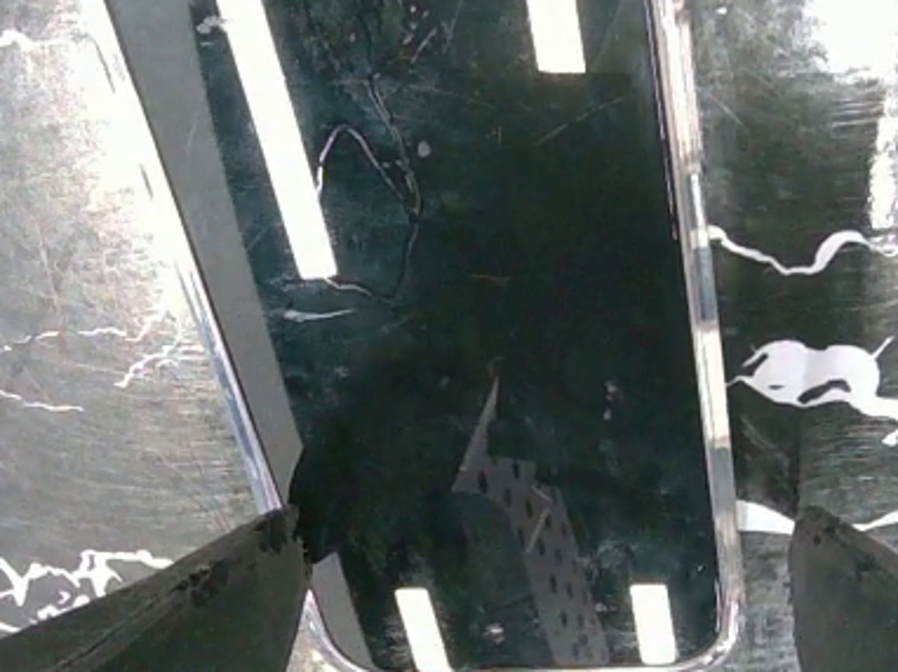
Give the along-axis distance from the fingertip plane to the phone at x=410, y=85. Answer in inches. 1.4 in
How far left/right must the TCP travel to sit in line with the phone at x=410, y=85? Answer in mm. left 18 mm
